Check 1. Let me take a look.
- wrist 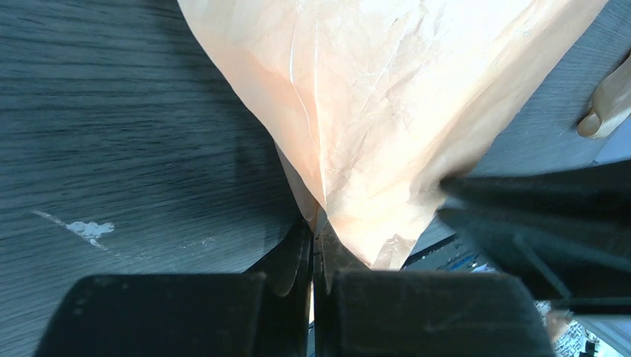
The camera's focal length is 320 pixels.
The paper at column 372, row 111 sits 56mm from the gripper's fingertips.
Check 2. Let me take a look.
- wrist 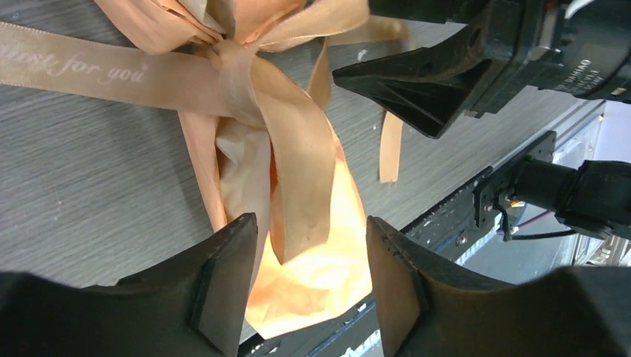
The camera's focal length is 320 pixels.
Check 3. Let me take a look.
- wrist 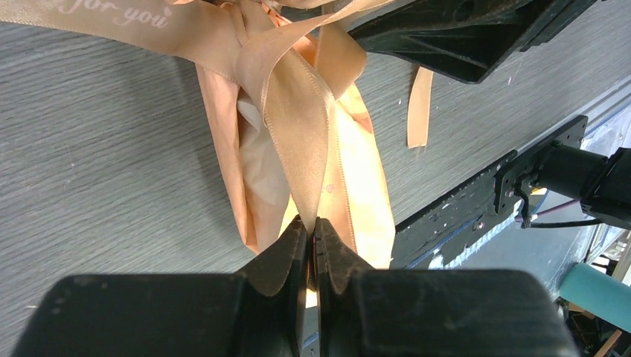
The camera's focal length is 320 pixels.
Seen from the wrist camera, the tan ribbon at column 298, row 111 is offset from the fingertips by 3mm left.
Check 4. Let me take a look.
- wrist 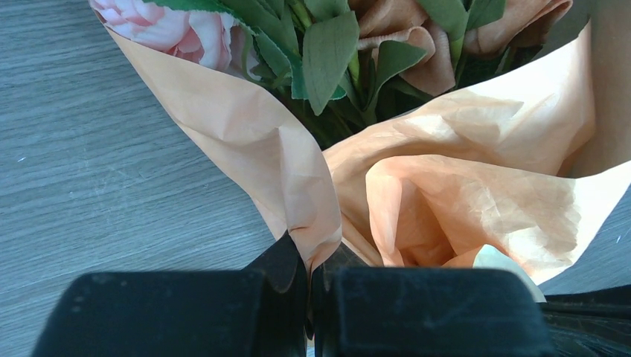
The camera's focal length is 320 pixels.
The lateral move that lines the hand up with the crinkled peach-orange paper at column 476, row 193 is 75mm right.
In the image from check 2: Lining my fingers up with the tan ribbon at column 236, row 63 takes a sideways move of 27mm left.
